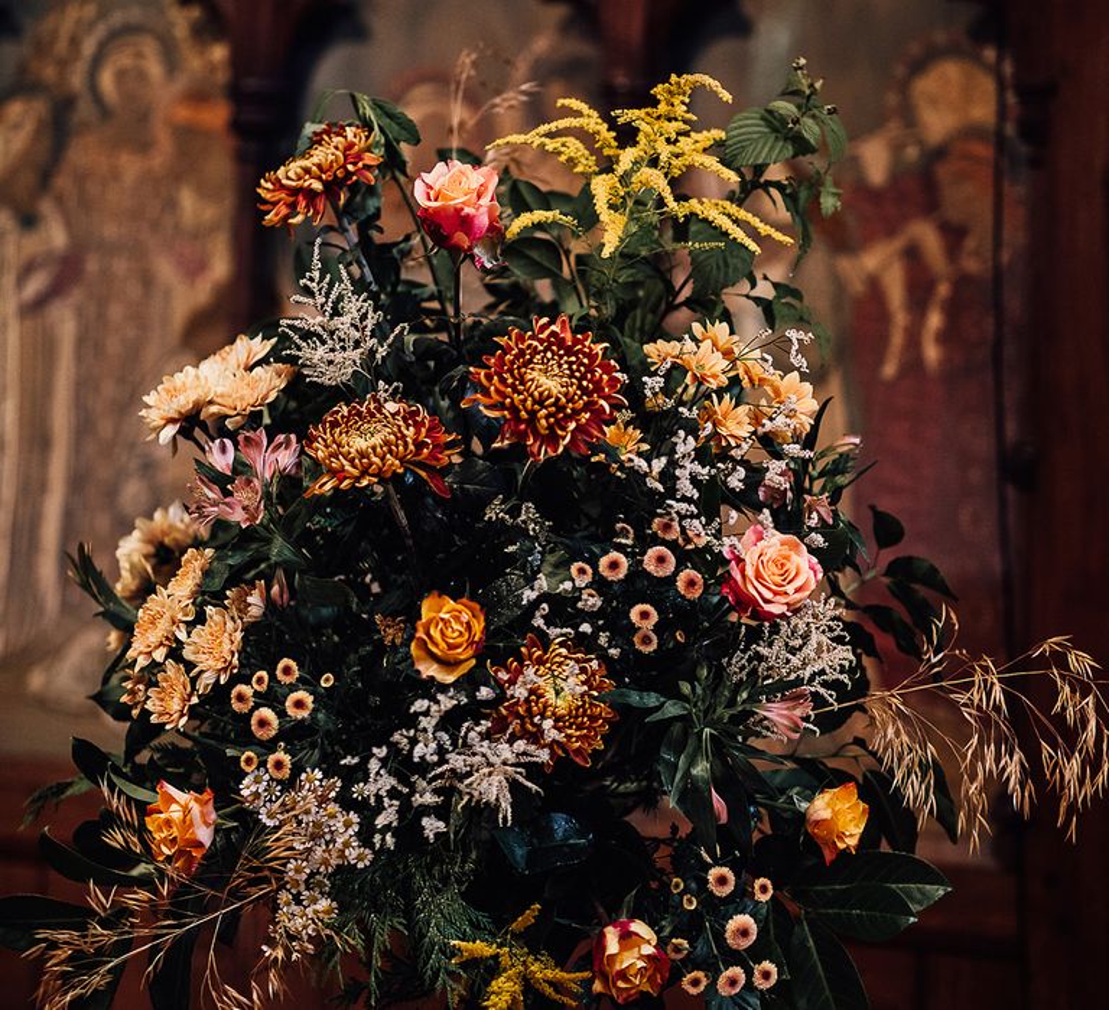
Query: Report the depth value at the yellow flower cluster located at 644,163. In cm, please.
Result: approximately 140.8 cm
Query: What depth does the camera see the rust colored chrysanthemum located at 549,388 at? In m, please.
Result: approximately 1.270 m
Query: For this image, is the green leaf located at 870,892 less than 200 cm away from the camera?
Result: yes
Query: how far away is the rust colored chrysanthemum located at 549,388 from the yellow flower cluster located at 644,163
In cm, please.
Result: approximately 22.4 cm
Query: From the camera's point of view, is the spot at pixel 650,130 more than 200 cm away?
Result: no
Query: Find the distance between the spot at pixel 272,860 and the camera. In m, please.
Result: approximately 1.294 m
